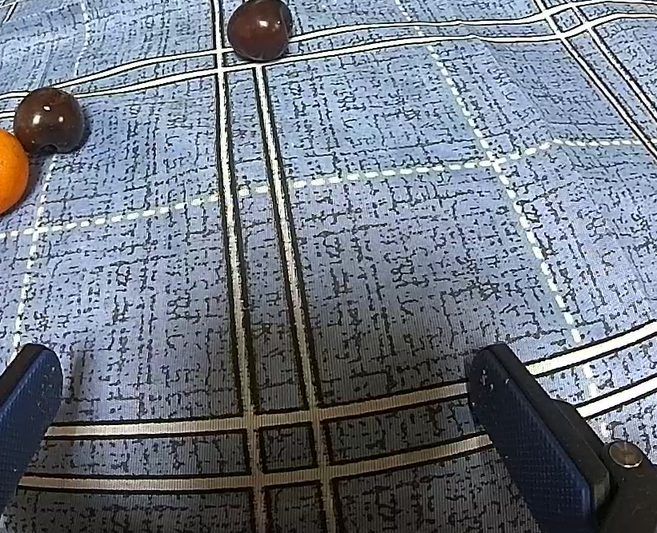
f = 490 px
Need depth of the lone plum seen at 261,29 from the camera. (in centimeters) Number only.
17.7

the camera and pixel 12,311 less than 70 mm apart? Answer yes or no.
no

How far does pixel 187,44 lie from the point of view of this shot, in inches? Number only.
7.9

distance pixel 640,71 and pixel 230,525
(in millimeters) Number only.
230

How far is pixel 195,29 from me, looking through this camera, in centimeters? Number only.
20.7

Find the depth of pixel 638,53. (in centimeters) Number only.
18.2

